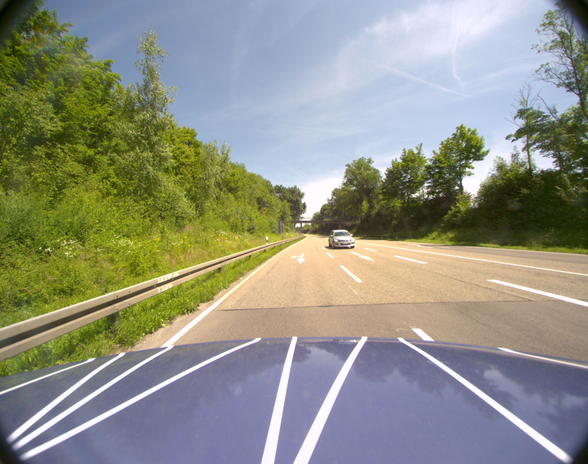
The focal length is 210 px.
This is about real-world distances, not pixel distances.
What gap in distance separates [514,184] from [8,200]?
3074 cm

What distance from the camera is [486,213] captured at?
69.2 ft

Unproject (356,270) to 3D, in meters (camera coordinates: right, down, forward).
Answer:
(2.55, 1.50, 8.53)

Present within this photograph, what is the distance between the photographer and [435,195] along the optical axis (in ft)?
100

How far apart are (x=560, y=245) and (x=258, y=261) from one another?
2042 cm

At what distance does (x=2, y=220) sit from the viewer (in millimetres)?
5176

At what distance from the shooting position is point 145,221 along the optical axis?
11.3m

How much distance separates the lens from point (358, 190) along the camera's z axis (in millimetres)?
52914

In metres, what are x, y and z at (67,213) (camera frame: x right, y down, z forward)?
(-7.71, -0.70, 6.98)

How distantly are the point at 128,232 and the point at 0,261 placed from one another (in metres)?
5.95

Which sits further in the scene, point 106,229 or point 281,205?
point 281,205

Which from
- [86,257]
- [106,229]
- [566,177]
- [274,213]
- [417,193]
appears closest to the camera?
[86,257]

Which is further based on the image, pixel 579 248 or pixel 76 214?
pixel 579 248

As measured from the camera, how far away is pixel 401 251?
15.2 metres

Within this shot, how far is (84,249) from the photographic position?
700cm

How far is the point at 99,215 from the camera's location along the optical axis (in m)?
8.67

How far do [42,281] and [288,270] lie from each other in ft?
23.6

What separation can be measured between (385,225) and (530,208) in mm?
27118

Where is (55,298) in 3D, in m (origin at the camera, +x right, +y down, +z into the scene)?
(-5.53, 1.48, 4.77)

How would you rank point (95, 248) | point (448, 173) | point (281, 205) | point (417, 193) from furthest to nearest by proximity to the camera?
point (281, 205) → point (417, 193) → point (448, 173) → point (95, 248)

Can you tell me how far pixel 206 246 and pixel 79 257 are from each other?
7584mm

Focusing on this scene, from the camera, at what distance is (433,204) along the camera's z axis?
29.9 metres

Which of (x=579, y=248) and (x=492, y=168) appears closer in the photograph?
(x=579, y=248)
